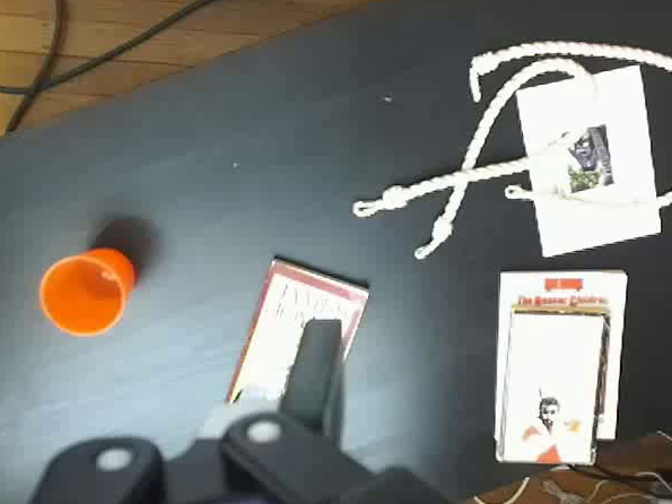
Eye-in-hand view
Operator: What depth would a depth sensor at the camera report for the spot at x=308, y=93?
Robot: 83.7 cm
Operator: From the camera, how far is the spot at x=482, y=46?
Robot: 82.3 cm
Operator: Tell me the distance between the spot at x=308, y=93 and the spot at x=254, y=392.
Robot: 32.0 cm
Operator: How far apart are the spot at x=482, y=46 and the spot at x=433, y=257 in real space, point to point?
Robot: 22.0 cm
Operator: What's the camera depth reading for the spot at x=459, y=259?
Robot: 86.9 cm
